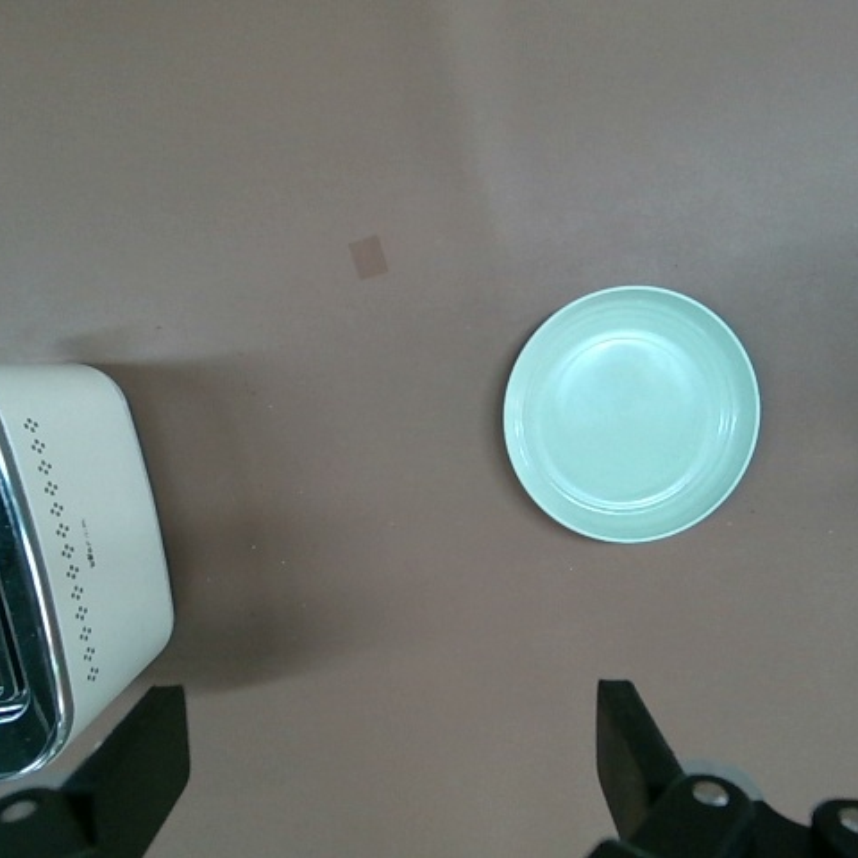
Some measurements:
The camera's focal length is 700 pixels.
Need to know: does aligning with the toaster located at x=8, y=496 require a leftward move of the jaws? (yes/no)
Yes.
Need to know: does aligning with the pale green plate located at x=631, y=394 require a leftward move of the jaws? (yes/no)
No.
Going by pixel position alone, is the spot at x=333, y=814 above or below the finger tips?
Below.
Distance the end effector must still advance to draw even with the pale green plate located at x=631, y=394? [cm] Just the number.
39
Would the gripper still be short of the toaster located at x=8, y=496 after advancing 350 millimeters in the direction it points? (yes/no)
No.
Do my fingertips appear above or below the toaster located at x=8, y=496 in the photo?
Below.
